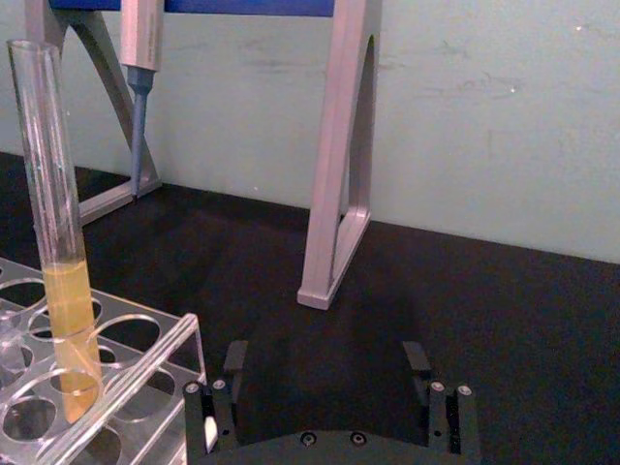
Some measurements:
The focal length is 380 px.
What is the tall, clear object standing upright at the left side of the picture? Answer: A test tube
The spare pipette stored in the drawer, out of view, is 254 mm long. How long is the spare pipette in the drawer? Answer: 254 mm
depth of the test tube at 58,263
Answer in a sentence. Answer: The image puts the test tube at 58,263 at a depth of 6.5 inches.
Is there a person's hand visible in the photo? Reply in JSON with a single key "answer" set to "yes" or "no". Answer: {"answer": "no"}
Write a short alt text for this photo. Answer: Robot gripper at a lab bench
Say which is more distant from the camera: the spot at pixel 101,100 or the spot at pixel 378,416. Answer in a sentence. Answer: Comparing the spot at pixel 378,416 and the spot at pixel 101,100, the more distant object is the spot at pixel 101,100.
